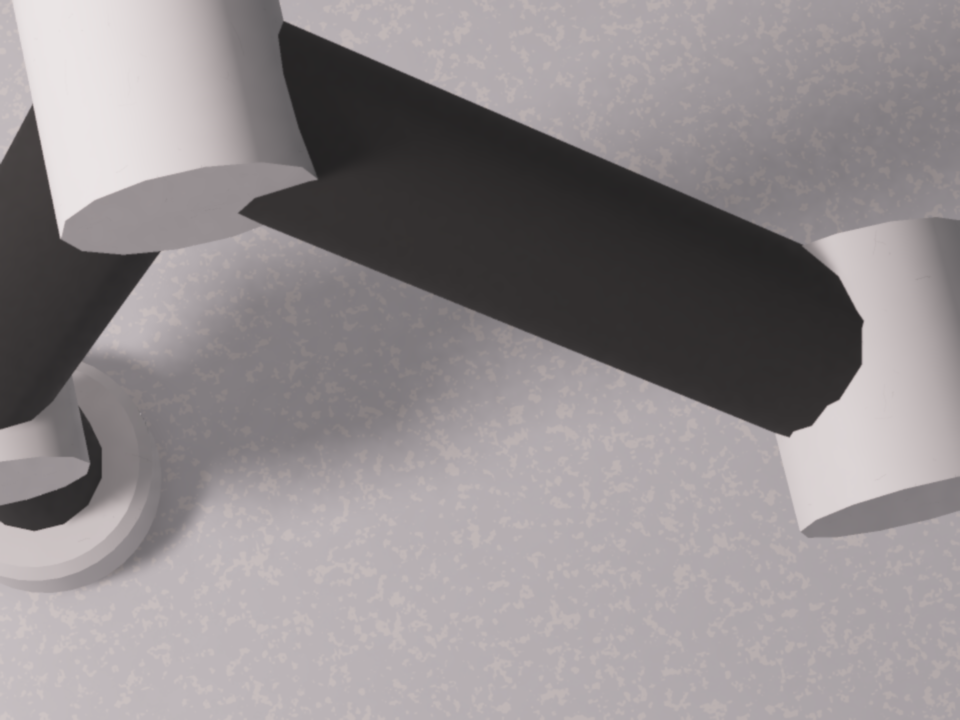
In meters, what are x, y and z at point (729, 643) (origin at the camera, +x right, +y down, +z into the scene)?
(0.086, 0.098, 1.090)

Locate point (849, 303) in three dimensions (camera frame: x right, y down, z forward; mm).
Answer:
(89, -14, 763)

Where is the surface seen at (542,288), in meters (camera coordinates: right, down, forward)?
(0.015, -0.017, 0.738)

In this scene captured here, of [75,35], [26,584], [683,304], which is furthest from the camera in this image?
[26,584]

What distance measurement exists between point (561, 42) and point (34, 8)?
450mm

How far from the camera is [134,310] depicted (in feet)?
3.675

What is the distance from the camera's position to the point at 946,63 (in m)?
1.136

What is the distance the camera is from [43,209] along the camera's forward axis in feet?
2.499

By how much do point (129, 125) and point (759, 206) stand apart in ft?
1.535

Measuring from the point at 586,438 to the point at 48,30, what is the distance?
17.10 inches

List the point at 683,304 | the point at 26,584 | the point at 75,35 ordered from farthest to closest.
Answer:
the point at 26,584 > the point at 683,304 > the point at 75,35

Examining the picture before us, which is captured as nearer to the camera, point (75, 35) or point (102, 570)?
point (75, 35)

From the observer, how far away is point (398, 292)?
3.675 feet

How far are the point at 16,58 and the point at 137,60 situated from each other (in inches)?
18.06

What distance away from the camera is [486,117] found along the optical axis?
29.08 inches

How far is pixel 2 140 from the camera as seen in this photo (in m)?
1.135

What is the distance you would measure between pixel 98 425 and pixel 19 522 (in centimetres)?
4.5

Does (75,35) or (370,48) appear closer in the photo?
(75,35)

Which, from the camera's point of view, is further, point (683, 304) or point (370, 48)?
point (370, 48)

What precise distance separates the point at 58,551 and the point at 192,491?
60 millimetres

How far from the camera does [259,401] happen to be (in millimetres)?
1112

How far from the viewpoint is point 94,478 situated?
1060 millimetres

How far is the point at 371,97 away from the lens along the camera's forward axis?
0.721 meters
